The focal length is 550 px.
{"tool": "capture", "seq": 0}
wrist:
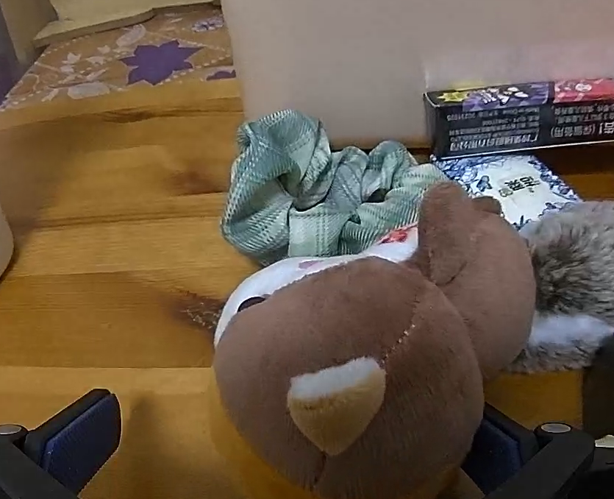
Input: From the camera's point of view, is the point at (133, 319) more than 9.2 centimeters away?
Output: Yes
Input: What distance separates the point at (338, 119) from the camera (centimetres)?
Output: The distance from the camera to the point at (338, 119) is 24.9 centimeters.
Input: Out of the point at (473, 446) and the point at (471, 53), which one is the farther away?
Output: Of the point at (473, 446) and the point at (471, 53), the camera is farther from the point at (471, 53).
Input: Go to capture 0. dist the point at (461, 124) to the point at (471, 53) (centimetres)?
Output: Straight-line distance, the point at (461, 124) to the point at (471, 53): 3.4 centimeters.
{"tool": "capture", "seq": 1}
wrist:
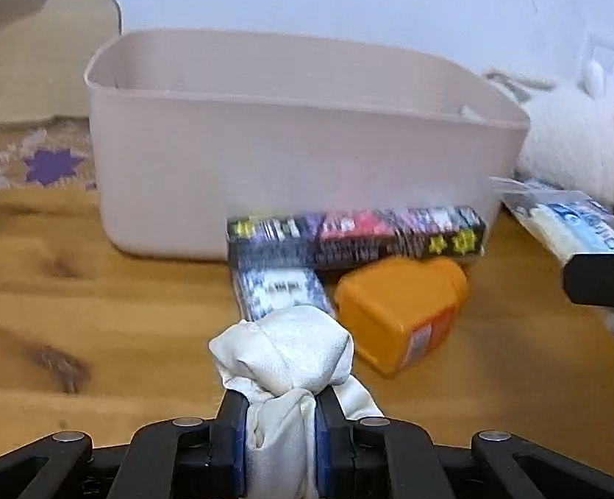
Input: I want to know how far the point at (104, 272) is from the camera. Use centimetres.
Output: Along the camera's viewing axis, the point at (104, 272) is 34.3 centimeters out.
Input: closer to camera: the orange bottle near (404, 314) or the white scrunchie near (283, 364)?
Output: In the comparison between the orange bottle near (404, 314) and the white scrunchie near (283, 364), the closer to the camera is the white scrunchie.
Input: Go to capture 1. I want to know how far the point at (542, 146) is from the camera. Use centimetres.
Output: The point at (542, 146) is at a depth of 43.2 centimeters.
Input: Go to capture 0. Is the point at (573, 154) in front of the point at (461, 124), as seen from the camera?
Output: No
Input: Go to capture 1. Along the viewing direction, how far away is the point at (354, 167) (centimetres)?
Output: Looking through the camera, the point at (354, 167) is about 32.4 centimeters away.
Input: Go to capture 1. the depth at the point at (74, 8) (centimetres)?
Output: The z-distance from the camera to the point at (74, 8) is 47.8 centimeters.
